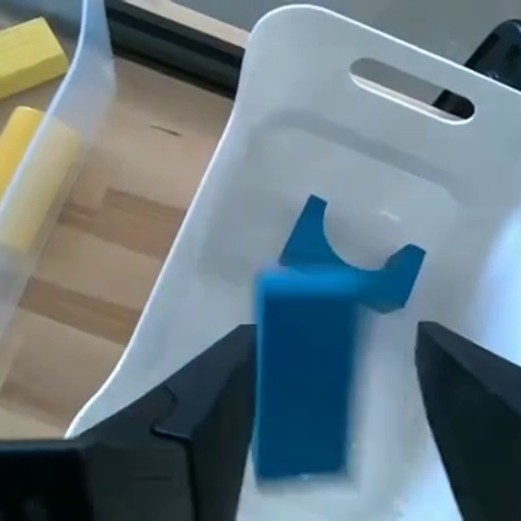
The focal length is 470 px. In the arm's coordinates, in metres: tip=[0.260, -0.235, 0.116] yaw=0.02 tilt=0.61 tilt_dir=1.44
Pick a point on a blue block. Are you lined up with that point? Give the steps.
Blue block: pixel (308, 252)
Spot straight below the gripper: (290, 362)
Offset right in the picture ≈ 0.006 m
Offset up in the picture ≈ 0.049 m
Picture right, in the arm's axes = (cos(yaw), sin(yaw)) = (cos(0.02), sin(0.02)) = (1.000, 0.020)
Picture up, in the arm's axes = (-sin(yaw), cos(yaw)) = (-0.020, 1.000)
Move = offset right × picture right + offset up × picture up = 0.006 × (1.000, 0.020) + 0.049 × (-0.020, 1.000) = (0.005, 0.049) m
Goal = tip + move = (0.260, -0.235) + (0.005, 0.049) = (0.265, -0.186) m
Distance to move = √(0.005² + 0.049²) = 0.049 m
Lined up (within 0.02 m)? 0.049 ≥ 0.02, so no
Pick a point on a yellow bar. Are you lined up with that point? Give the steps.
Yellow bar: pixel (6, 62)
Spot straight below the gripper: (290, 362)
Offset right in the picture ≈ -0.140 m
Offset up in the picture ≈ 0.140 m
Picture right, in the arm's axes = (cos(yaw), sin(yaw)) = (cos(0.02), sin(0.02)) = (1.000, 0.020)
Picture up, in the arm's axes = (-sin(yaw), cos(yaw)) = (-0.020, 1.000)
Move = offset right × picture right + offset up × picture up = -0.140 × (1.000, 0.020) + 0.140 × (-0.020, 1.000) = (-0.143, 0.137) m
Goal = tip + move = (0.260, -0.235) + (-0.143, 0.137) = (0.117, -0.098) m
Distance to move = √((-0.143)² + 0.137²) = 0.198 m
Lined up (within 0.02 m)? 0.198 ≥ 0.02, so no
